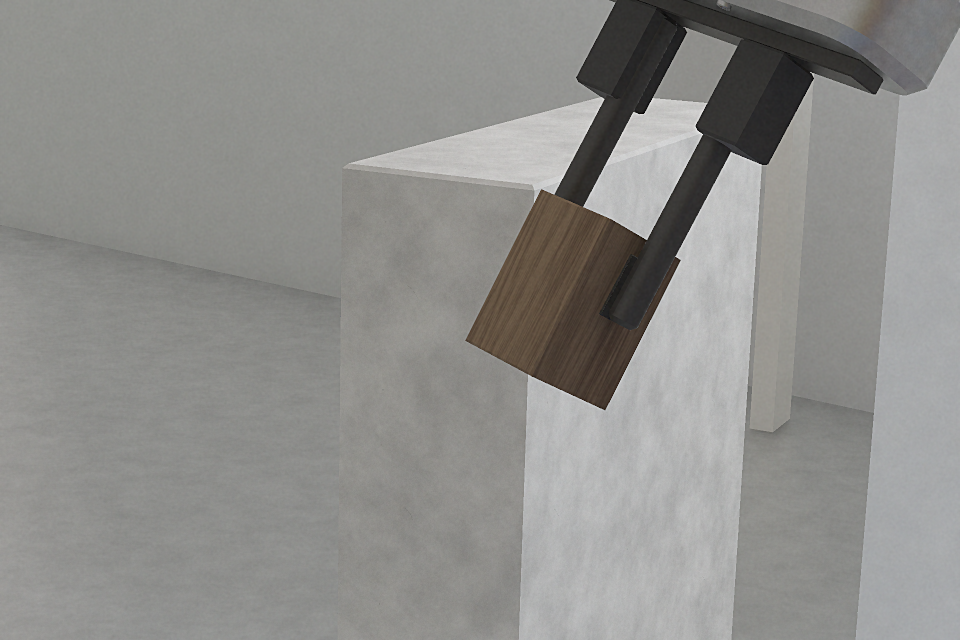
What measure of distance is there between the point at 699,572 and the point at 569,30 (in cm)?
239.2

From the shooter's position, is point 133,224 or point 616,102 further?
point 133,224

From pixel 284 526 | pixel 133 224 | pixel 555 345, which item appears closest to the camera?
pixel 555 345

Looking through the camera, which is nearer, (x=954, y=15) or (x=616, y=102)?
(x=954, y=15)

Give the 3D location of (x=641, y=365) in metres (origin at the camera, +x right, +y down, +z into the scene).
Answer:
(0.158, 0.045, 1.881)

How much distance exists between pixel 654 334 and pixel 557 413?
22.8 cm

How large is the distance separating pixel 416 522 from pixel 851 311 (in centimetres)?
245.8

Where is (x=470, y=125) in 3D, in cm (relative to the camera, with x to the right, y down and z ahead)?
(-2.3, -46.1, 455.0)

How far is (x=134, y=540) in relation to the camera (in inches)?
125.95

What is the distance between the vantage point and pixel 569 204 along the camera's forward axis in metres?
0.636

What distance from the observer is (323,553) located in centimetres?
316.5

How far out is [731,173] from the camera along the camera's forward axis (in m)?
2.043

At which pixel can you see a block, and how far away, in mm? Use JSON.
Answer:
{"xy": [564, 301], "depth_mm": 624}

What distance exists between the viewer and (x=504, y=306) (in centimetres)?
64.1

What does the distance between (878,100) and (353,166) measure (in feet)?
7.966

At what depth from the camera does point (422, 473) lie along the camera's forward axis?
1.712 m

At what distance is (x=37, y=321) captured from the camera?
4588 millimetres

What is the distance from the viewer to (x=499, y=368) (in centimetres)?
165.3
